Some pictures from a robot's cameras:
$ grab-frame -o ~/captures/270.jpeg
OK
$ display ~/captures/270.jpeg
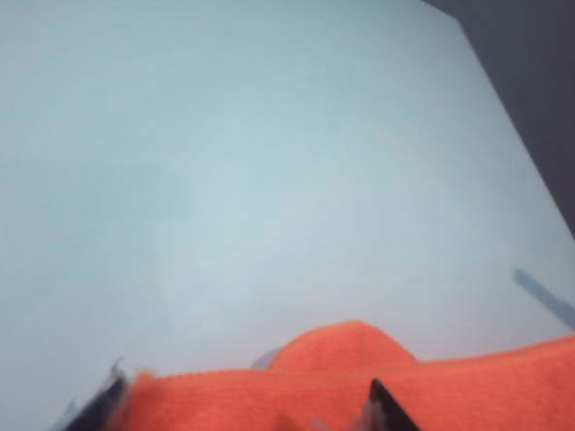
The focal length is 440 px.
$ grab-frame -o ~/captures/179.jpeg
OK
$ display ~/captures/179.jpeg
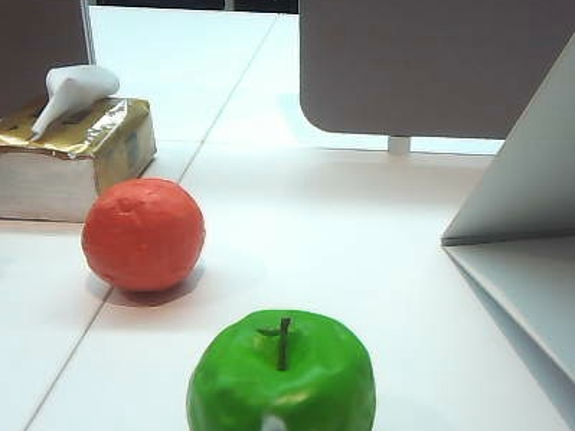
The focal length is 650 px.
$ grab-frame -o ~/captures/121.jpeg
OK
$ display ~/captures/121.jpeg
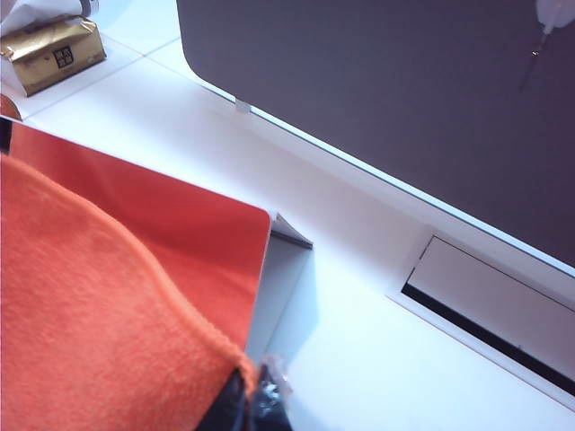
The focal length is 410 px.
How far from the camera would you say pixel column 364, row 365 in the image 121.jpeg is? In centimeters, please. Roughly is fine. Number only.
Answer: 37
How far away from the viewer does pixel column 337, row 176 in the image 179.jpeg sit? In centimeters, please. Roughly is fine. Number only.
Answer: 60
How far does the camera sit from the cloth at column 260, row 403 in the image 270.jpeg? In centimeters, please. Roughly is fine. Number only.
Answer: 14
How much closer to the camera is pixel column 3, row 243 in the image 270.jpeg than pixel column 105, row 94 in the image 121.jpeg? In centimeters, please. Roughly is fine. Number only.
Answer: 44
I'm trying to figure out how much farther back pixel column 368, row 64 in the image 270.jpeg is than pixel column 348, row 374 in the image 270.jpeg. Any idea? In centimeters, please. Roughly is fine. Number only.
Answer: 29
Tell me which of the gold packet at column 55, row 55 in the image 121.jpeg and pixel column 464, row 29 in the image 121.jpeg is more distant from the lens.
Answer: gold packet at column 55, row 55 in the image 121.jpeg
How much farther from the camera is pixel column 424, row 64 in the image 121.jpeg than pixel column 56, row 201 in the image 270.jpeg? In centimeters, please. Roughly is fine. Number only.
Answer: 22
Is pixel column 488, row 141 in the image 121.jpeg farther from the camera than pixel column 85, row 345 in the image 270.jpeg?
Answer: yes
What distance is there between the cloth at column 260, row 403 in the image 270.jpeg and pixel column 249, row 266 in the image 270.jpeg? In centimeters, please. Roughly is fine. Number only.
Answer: 7
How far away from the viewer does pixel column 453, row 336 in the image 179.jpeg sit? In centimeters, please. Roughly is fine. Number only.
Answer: 39
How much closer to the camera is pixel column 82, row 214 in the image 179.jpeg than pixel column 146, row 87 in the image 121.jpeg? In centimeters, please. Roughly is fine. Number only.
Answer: 9
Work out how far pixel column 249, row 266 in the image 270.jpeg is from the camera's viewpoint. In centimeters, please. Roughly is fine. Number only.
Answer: 20
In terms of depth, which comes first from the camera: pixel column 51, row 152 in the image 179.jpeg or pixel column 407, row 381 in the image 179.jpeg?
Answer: pixel column 407, row 381 in the image 179.jpeg
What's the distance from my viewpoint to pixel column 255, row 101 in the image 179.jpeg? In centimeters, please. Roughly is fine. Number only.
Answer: 80
